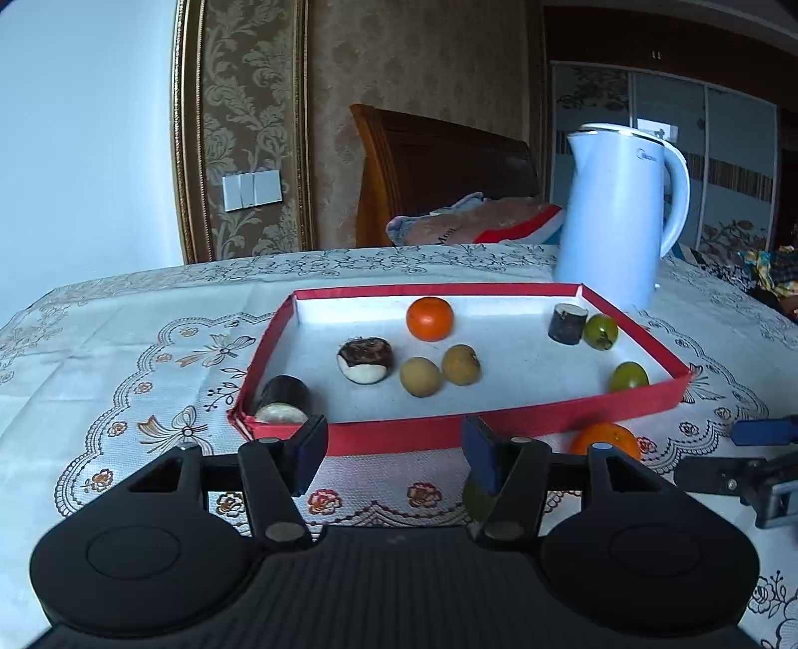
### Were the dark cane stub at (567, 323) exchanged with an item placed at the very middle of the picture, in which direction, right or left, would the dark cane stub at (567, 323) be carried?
left

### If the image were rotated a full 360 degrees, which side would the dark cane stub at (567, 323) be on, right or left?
right

